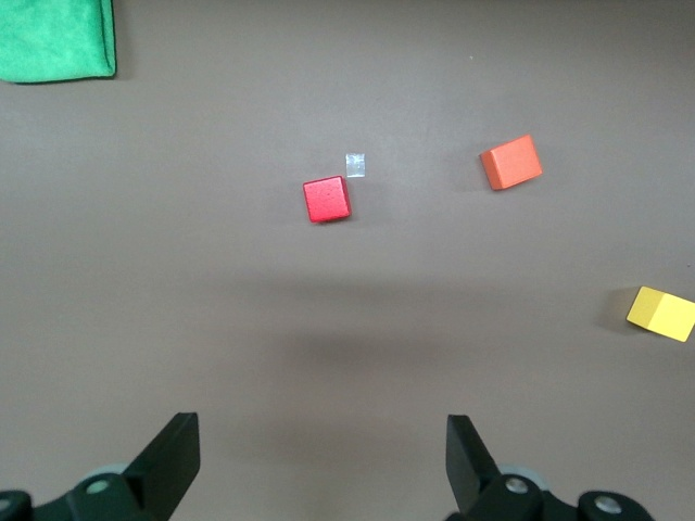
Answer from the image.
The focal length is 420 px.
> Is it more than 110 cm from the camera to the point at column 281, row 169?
no
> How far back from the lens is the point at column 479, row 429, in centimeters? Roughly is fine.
59
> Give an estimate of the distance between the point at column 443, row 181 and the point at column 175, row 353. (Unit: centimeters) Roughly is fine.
44
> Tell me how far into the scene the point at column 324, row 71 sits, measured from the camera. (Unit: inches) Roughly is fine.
21
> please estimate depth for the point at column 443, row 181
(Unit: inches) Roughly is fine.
22
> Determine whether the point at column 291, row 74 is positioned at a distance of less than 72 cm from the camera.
yes
